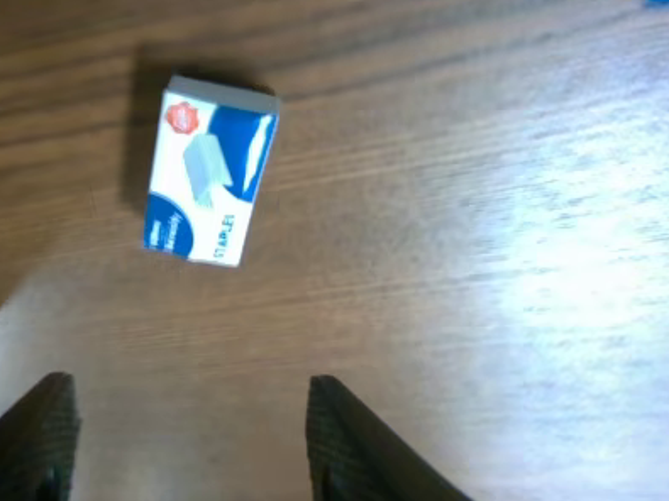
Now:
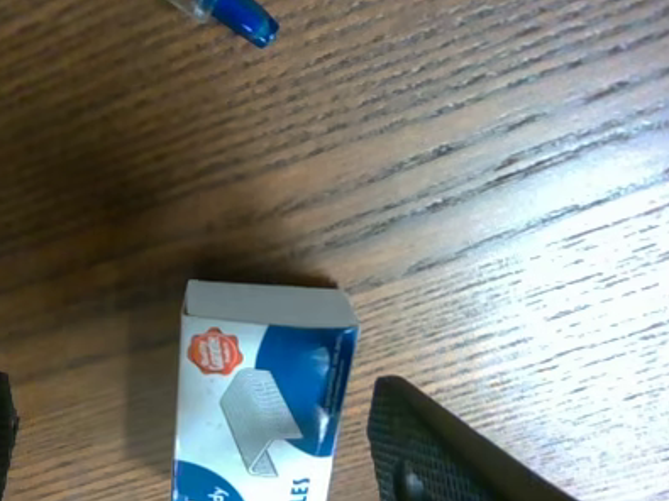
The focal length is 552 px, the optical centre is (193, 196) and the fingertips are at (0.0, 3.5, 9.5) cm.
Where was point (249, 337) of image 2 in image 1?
[205, 111]
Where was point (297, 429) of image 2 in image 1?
[230, 178]
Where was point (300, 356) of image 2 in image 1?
[237, 129]
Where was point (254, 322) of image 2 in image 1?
[210, 101]
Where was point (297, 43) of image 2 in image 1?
out of view
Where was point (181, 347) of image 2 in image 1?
[161, 112]
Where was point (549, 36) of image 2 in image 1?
out of view
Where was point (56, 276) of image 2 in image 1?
[87, 63]
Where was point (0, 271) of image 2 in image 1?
[50, 54]
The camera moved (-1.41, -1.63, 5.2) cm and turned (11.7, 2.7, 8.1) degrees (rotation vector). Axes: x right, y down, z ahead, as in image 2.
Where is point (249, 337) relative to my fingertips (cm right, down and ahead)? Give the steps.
Match in image 1: (205, 111)
Lens distortion: small
Without the rotation = (205, 111) rotated by (-11.7, -2.7, -8.1) degrees = (175, 225)
Parallax in y = 225 − 337 = -112 px
Pixels from centre = 225 − 196 = 29 px
Depth = (focal length × move down − pixels from centre × move ahead) / parallax = (552 × (-1.63) − 29 × 5.2) / (-112) = (-899.76 − 150.8) / (-112) = -1050.56 / (-112) = 9.4 cm
Right of the camera = (x − centre x) × depth / focal length = (249 − 193) × 9.4 / 552 = 1.0 cm
Down from the camera = (y − centre y) × depth / focal length = (337 − 196) × 9.4 / 552 = 2.4 cm
From the fingertips = (right, down, depth) − fingertips = (1.0, 2.4, 9.4) − (0.0, 3.5, 9.5) = (1.0, -1.1, -0.1) cm
Between the fingers? maybe
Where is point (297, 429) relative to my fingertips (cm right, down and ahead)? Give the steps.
Match in image 1: (230, 178)
Lens distortion: small
Without the rotation = (230, 178) rotated by (-11.7, -2.7, -8.1) degrees = (209, 288)
Parallax in y = 288 − 429 = -141 px
Pixels from centre = 288 − 196 = 92 px
Depth = (focal length × move down − pixels from centre × move ahead) / parallax = (552 × (-1.63) − 92 × 5.2) / (-141) = (-899.76 − 478.4) / (-141) = -1378.16 / (-141) = 9.8 cm
Right of the camera = (x − centre x) × depth / focal length = (297 − 193) × 9.8 / 552 = 1.8 cm
Down from the camera = (y − centre y) × depth / focal length = (429 − 196) × 9.8 / 552 = 4.1 cm
From the fingertips = (right, down, depth) − fingertips = (1.8, 4.1, 9.8) − (0.0, 3.5, 9.5) = (1.8, 0.6, 0.3) cm
Between the fingers? yes
